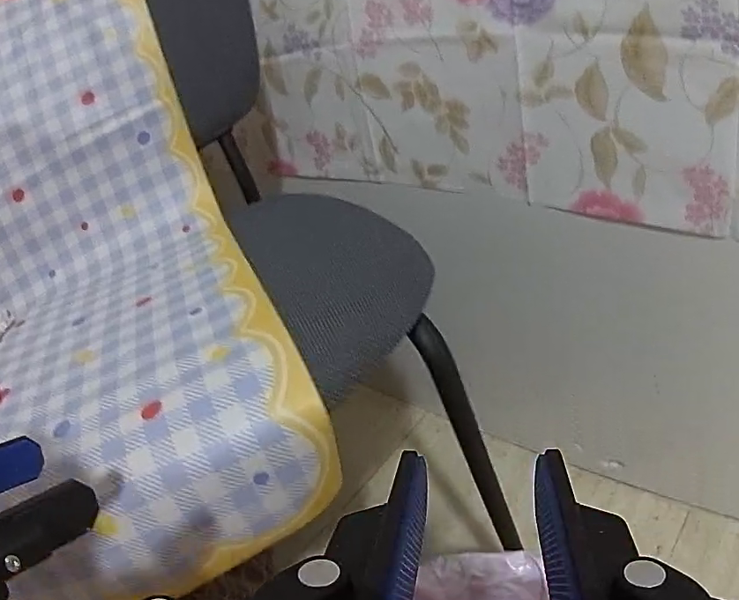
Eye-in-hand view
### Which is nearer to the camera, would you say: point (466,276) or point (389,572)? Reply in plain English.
point (389,572)

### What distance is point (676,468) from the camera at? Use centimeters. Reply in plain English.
Roughly 60.6 centimetres from the viewpoint.

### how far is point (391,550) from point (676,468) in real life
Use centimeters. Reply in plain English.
Estimated: 67.7 centimetres.

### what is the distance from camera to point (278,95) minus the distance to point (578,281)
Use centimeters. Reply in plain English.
It's 17.3 centimetres deeper.

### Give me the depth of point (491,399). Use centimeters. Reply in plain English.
78.6 centimetres, roughly.

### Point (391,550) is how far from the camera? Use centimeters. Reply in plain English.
That's 8.5 centimetres.

